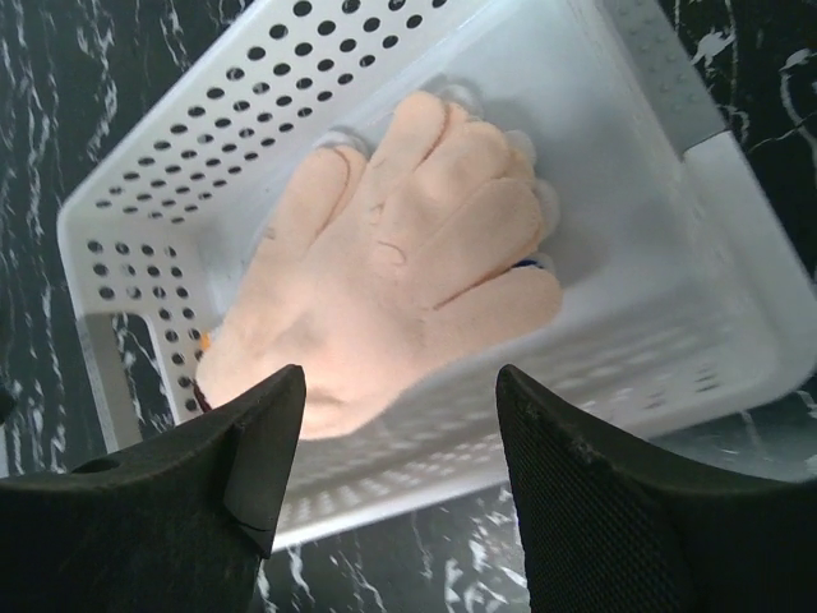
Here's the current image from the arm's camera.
Input: would 0.032 meters of forward travel leave the gripper short of the cream glove
Return a boolean.
Output: True
Input: Relative to my fingertips, how far to the side is the cream glove in metres? Number only. Count right as positive.
Output: -0.010
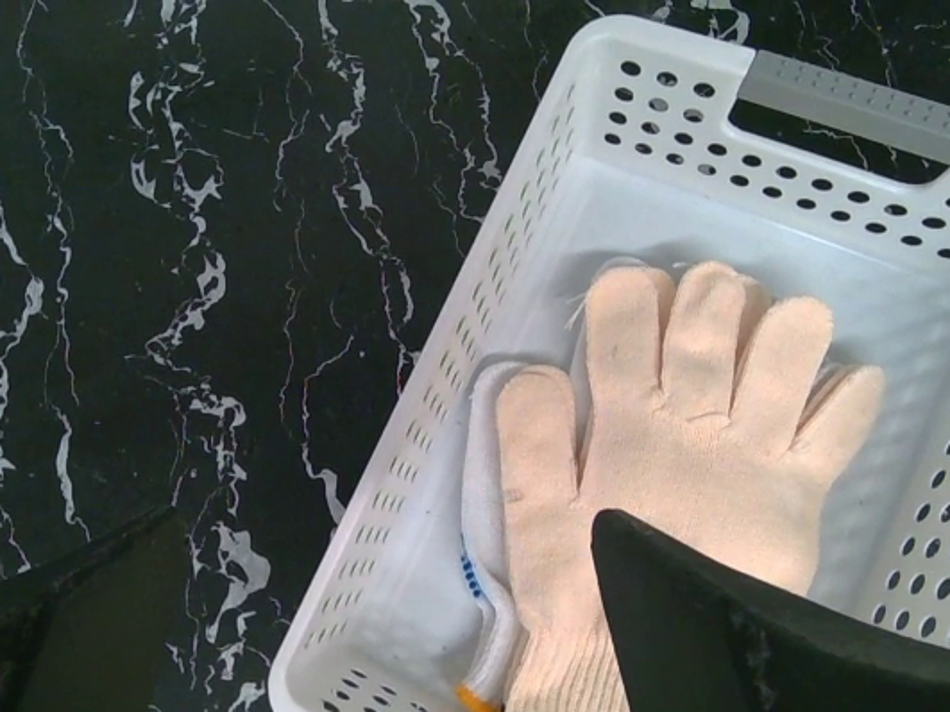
Input: would 0.1 meters of forward travel leave the gripper short of the white basket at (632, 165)
Return a boolean.
Output: True
Input: Relative to my fingertips, how far to the side is the white basket in metres? Number only. Use signs: + is right.
Output: +0.113
